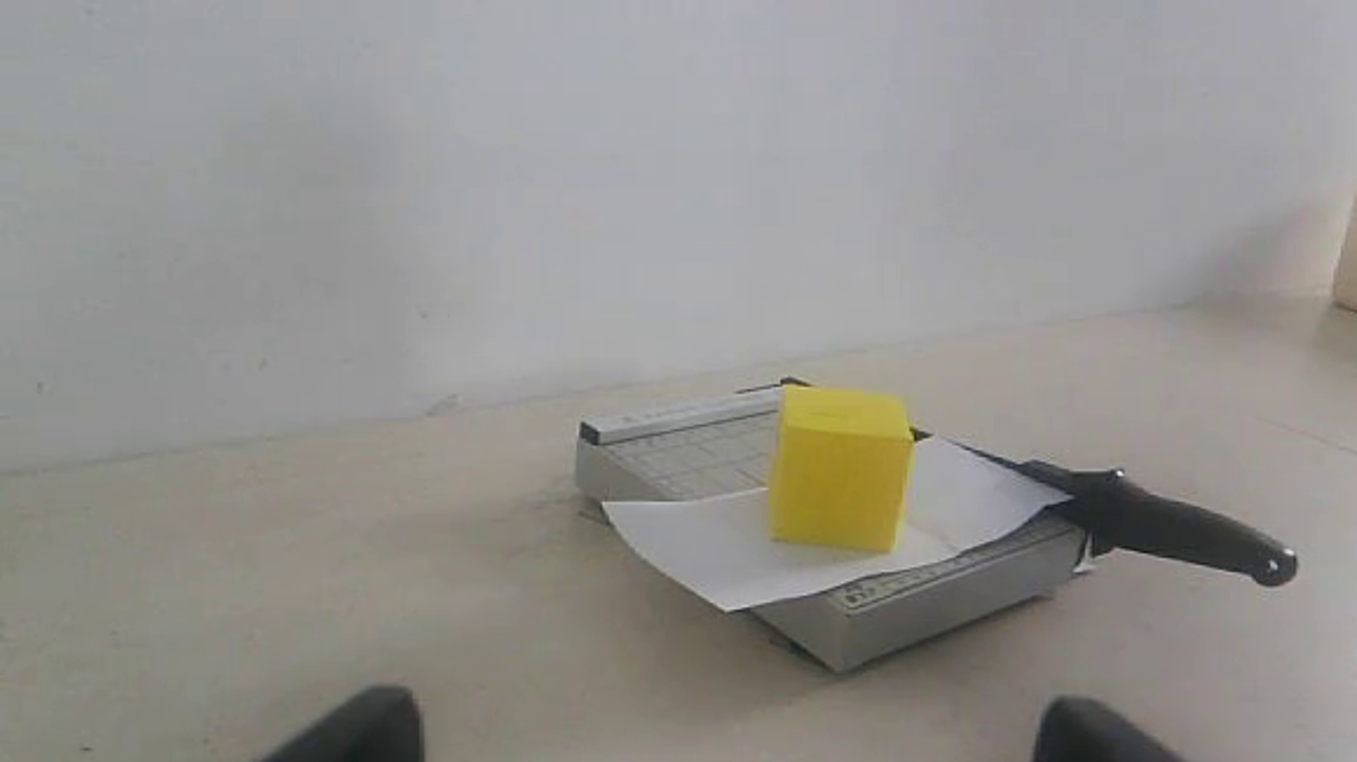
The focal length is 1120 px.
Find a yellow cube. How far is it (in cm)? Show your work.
Pixel: (840, 463)
Edge pixels: (831, 546), (850, 390)
Apparent size = √((850 − 831)² + (546 − 390)²) = 157 px
True size ≈ 8.0 cm
Distance = focal length × true size ÷ apparent size = 1120 × 8.0 ÷ 157 = 57.1 cm
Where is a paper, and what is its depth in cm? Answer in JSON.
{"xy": [966, 502], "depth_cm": 61.5}
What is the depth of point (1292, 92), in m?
1.168
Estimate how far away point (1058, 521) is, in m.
0.605
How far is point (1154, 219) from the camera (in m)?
1.130
